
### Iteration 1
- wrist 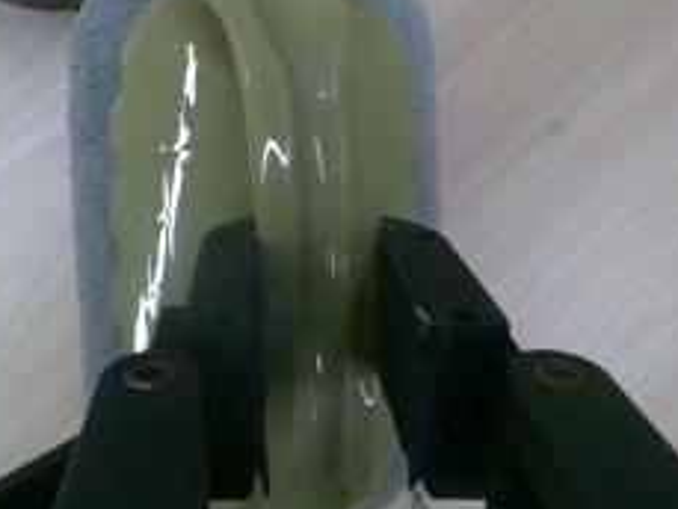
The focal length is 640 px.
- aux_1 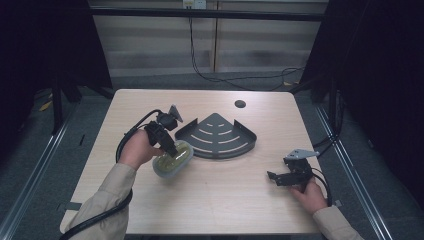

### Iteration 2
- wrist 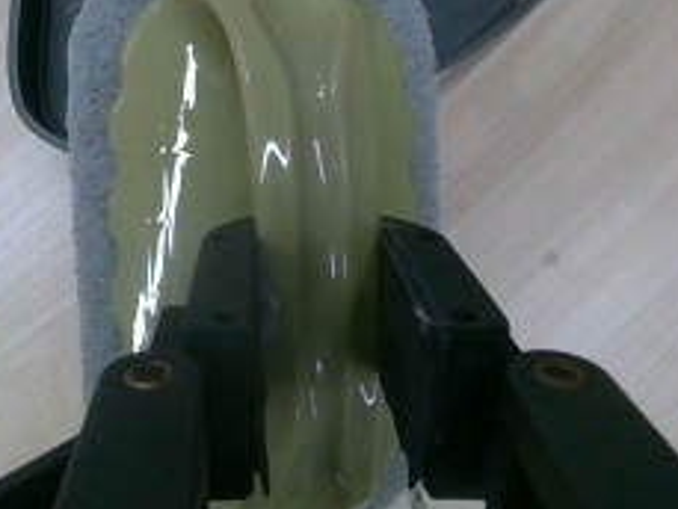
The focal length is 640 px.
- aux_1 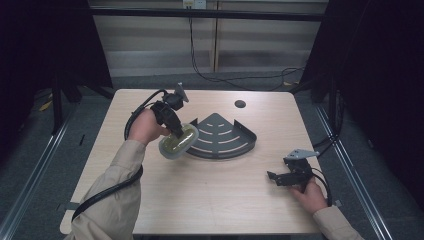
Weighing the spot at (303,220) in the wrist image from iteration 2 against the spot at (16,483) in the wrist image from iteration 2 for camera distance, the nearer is the spot at (16,483) in the wrist image from iteration 2.
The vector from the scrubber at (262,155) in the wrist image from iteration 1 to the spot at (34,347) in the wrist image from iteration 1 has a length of 14.0 cm.
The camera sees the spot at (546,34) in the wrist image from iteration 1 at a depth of 22.5 cm.
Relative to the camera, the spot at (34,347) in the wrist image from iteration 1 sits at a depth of 19.6 cm.
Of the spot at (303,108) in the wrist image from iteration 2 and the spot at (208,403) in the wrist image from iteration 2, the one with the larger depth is the spot at (303,108) in the wrist image from iteration 2.
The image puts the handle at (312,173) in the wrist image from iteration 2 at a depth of 9.7 cm.
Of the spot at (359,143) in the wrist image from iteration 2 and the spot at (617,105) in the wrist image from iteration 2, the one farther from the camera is the spot at (617,105) in the wrist image from iteration 2.
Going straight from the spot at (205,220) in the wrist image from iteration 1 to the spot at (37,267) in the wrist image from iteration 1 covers 11.8 cm.
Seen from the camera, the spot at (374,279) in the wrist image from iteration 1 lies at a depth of 10.3 cm.
